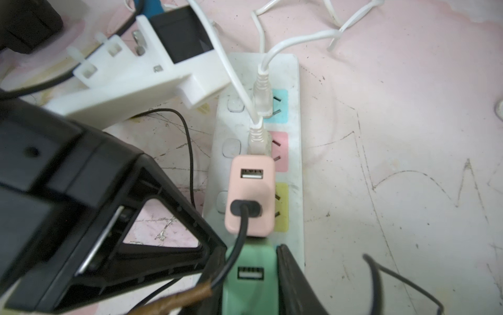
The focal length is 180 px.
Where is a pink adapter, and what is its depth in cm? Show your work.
Position in the image: (252, 180)
Edges: (227, 195), (274, 196)
Span in the image = sqrt((274 - 227)**2 + (196 - 195)**2) = 47 px
Actual span ~ 2.6 cm
Depth = focal length * actual span / span in the image = 180 * 2.6 / 47 = 10.0 cm
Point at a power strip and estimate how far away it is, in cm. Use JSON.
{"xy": [282, 125], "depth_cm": 15.8}
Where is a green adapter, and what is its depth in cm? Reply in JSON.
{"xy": [250, 284], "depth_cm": 7.9}
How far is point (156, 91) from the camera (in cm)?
9.0
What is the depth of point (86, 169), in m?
0.061
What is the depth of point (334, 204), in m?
0.166
